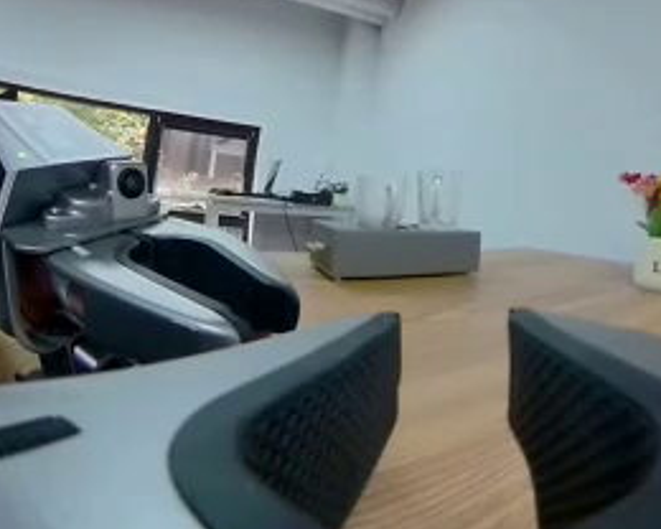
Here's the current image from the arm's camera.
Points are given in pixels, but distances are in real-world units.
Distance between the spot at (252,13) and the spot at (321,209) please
2.06m.
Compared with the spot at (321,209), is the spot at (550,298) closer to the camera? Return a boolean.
True
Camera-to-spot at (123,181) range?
0.21m.
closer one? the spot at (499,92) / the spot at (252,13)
The spot at (499,92).
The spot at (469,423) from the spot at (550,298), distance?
0.31m.
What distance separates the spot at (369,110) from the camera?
3.22m.
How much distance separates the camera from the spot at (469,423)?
0.21m.
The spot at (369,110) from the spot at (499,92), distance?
1.75m.
